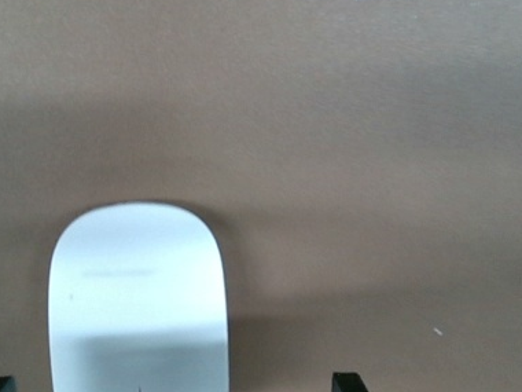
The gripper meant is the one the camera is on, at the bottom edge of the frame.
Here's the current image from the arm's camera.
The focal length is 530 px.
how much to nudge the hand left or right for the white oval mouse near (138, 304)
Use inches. left 0.6 inches
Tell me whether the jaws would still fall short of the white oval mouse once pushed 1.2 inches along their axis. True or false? false
